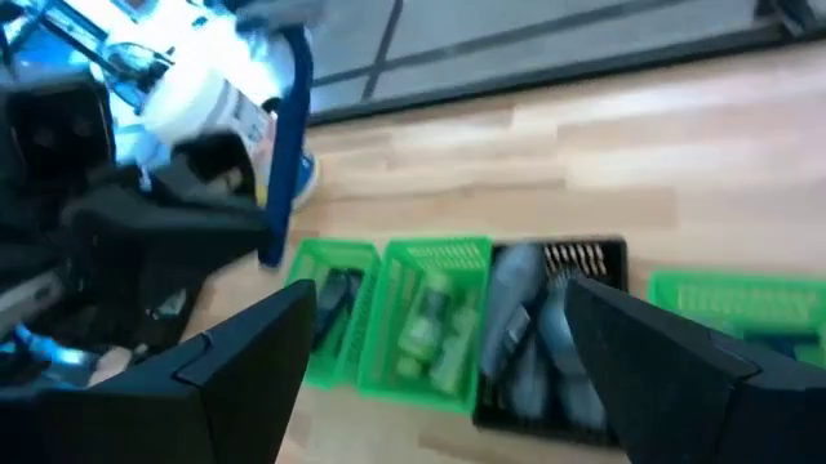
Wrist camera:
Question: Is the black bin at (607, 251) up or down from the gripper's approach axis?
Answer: down

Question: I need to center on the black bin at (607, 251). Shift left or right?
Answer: right

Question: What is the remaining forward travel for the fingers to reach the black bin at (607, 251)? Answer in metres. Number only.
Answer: 0.214

